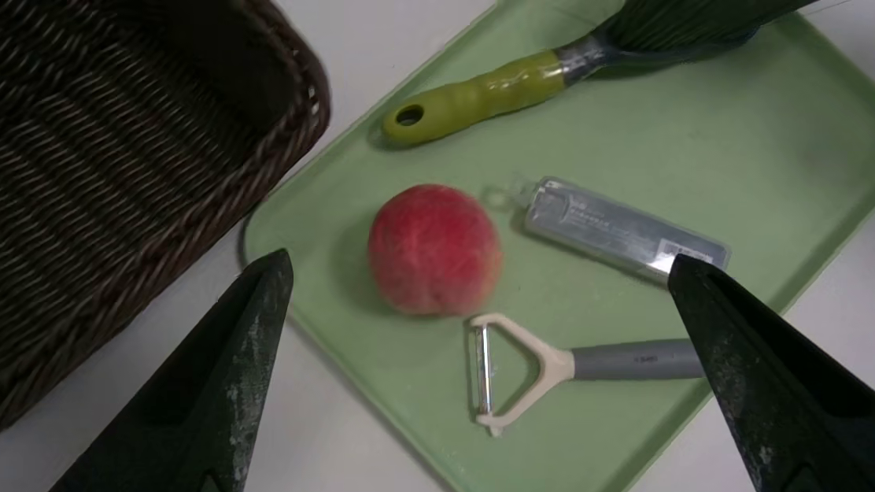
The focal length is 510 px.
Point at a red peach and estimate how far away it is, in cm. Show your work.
Position in the image: (435, 257)
Edge pixels: (367, 248), (500, 250)
Span in the image = √((500 - 367)² + (250 - 248)²) = 133 px
Actual span ≈ 6.8 cm
Distance from the camera = focal length × actual span / span in the image = 510 × 6.8 / 133 = 26.1 cm
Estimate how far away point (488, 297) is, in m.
0.31
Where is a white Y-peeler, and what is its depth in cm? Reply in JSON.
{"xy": [655, 359], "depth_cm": 28.9}
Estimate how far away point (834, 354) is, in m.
0.32
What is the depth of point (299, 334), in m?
0.30
